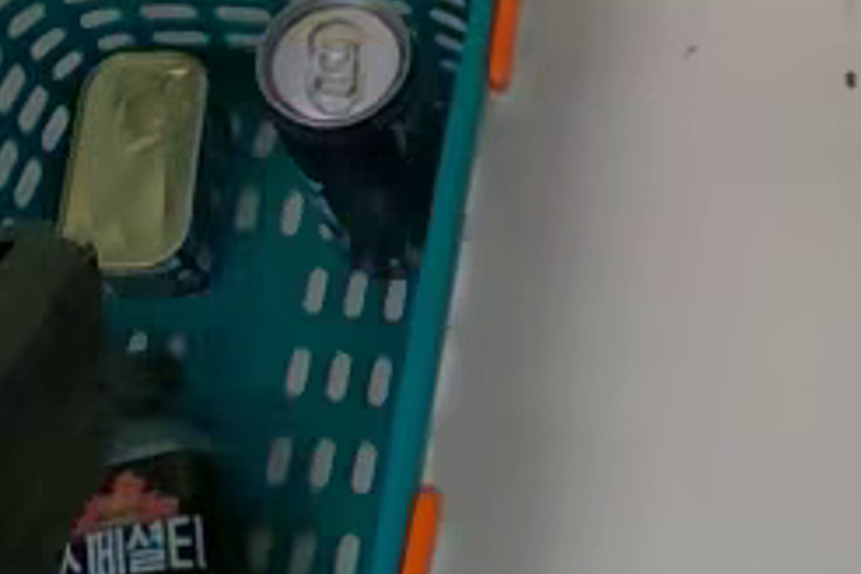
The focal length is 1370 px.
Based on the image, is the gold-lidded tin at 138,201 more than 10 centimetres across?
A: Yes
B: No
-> B: No
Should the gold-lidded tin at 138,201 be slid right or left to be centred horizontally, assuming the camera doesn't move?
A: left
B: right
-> B: right
